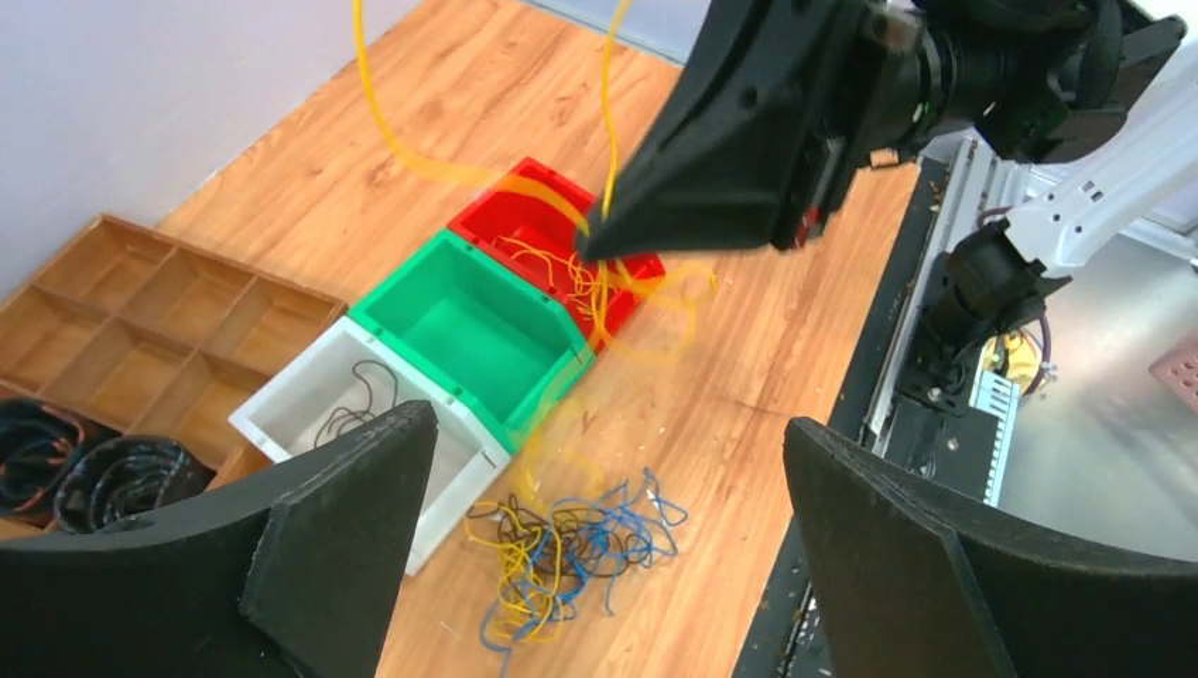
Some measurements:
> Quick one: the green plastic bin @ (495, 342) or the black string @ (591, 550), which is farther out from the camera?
The green plastic bin is the more distant one.
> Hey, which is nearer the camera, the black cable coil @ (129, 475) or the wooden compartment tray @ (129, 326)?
It's the black cable coil.
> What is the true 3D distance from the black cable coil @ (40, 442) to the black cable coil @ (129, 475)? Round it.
My estimate is 7 cm.
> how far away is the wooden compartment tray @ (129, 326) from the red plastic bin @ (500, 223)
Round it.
It's about 35 cm.
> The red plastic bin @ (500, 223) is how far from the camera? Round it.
It's about 62 cm away.
